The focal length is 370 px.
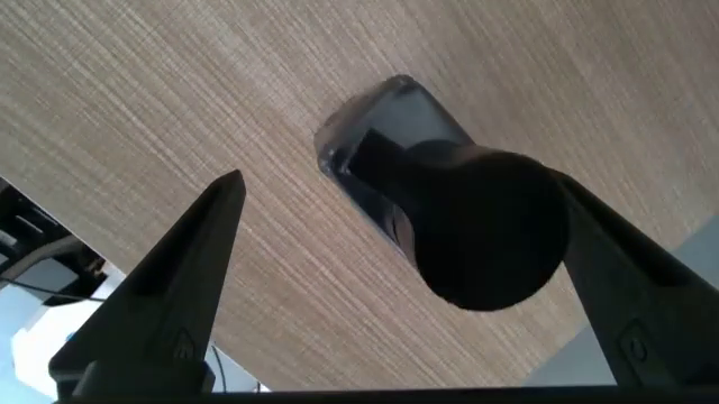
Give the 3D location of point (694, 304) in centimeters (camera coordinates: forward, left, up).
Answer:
(7.1, -6.5, -2.1)

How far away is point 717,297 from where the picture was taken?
72mm

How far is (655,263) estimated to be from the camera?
8.0 cm

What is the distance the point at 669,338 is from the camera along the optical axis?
0.231ft

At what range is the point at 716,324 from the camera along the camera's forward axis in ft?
0.22

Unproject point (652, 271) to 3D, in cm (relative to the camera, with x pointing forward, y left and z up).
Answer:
(7.9, -6.4, -1.6)

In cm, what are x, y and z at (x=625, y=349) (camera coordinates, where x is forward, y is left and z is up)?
(8.4, -6.1, -3.5)

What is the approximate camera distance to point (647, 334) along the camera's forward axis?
76mm

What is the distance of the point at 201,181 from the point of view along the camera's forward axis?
198mm

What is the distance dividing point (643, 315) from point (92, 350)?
4.23 inches

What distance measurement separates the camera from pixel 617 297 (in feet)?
0.28

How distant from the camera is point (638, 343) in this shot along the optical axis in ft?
0.26

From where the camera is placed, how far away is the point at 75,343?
65 millimetres
